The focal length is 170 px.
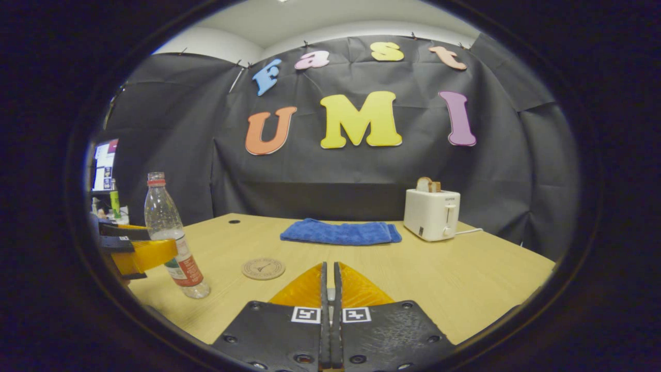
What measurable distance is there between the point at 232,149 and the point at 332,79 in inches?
28.56

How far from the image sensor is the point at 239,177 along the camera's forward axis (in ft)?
2.912

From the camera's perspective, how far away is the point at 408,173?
64.8 cm

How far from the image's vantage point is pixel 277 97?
787mm

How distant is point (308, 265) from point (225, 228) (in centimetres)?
44.5

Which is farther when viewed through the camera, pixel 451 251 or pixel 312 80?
pixel 312 80

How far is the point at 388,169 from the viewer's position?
0.670 metres

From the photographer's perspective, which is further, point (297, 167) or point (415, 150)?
point (297, 167)

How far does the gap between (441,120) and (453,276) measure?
2.246ft

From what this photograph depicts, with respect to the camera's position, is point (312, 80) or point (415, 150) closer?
point (415, 150)

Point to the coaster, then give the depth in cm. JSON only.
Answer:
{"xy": [263, 268], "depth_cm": 32.0}

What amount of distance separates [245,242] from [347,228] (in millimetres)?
345

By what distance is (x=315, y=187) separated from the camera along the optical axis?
78.4cm

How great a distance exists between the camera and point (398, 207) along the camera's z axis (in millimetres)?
695

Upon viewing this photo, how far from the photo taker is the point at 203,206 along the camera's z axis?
2.867 feet

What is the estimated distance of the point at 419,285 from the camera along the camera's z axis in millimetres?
246

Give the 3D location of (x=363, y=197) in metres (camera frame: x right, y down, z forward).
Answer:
(0.157, -0.022, 0.729)

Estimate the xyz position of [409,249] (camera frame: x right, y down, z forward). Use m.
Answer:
(0.226, 0.149, 0.419)
